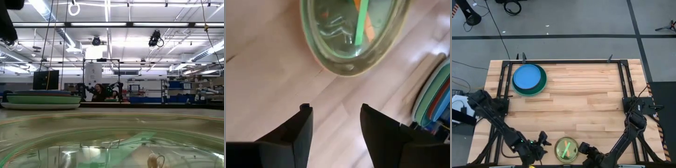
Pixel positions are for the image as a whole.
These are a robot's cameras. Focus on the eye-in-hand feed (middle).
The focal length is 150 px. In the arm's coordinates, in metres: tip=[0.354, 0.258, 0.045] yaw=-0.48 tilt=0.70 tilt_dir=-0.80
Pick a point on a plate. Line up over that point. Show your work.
Plate: at (351, 31)
Spot straight below the gripper: (297, 77)
Error right in the image ≈ 0.062 m
Error up in the image ≈ 0.036 m
Image right, in the arm's axes = (cos(yaw), sin(yaw)) = (cos(-0.48), sin(-0.48)) = (0.887, -0.462)
Image up, in the arm's axes = (-sin(yaw), cos(yaw)) = (0.462, 0.887)
Move = error right * image right + error up * image up = 0.062 * (0.887, -0.462) + 0.036 * (0.462, 0.887) = (0.072, 0.003) m
Target = tip + move = (0.354, 0.258) + (0.072, 0.003) = (0.426, 0.261) m
Distance to move = sqrt(0.072^2 + 0.003^2) = 0.072 m
Lined up already (within 0.02 m)? 0.072 >= 0.02, so no
